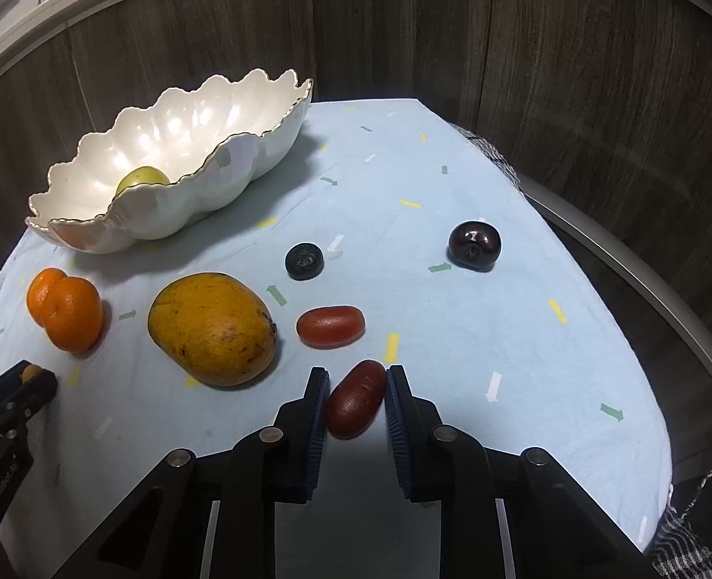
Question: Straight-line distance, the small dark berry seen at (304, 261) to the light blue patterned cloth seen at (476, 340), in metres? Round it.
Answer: ~0.10 metres

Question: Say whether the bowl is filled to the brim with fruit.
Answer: No, only one green fruit can be seen in the bowl.

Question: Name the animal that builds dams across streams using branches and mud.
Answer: The beaver builds dams across streams using branches and mud.

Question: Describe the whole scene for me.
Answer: A black gripper holds a dark red oblong fruit above a table covered with a light blue cloth patterned with small arrows and bars. Other fruits, including a yellow-orange mango-like one, lie around it, and a white scalloped bowl with a green fruit inside sits at the back left. Dark wood-look panels stand behind the table.

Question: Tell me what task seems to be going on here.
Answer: Picking up pieces of fruit

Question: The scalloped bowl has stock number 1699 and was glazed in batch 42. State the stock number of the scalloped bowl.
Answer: The stock number of the scalloped bowl is 1699.

